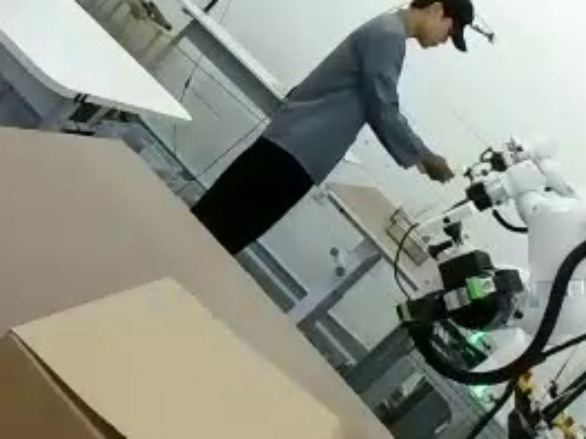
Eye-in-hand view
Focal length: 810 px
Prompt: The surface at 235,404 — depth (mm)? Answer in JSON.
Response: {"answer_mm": 524}

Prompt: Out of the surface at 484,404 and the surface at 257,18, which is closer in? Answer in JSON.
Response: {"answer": "surface at 484,404"}

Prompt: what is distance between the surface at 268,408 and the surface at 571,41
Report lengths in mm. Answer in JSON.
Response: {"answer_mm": 3990}

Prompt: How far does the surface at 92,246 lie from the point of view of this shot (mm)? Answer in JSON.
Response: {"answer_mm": 765}

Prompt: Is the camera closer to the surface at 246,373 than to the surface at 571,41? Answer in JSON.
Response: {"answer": true}

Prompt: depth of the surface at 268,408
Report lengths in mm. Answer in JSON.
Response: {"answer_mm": 554}

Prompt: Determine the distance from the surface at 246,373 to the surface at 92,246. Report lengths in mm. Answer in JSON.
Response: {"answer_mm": 262}

